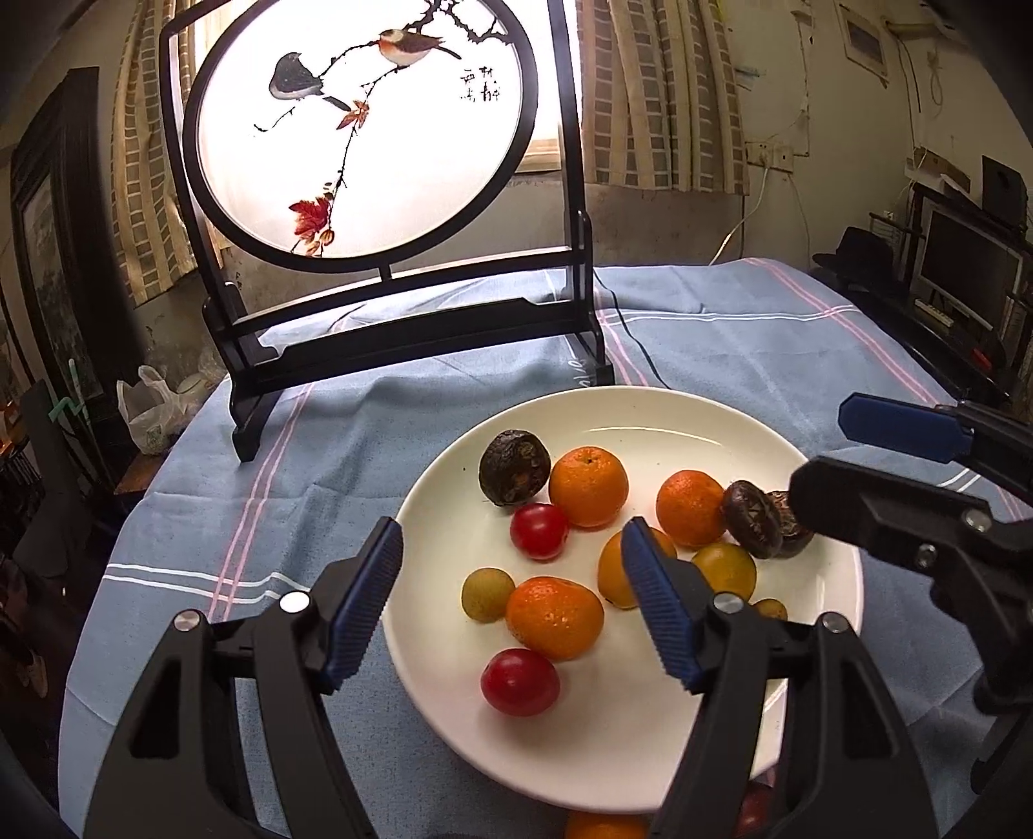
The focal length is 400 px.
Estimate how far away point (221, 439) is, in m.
0.330
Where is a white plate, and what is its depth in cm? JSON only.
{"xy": [645, 413], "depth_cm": 26.6}
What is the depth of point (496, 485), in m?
0.215
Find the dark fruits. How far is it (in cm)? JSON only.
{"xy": [514, 467], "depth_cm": 21.3}
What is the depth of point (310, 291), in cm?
97.6
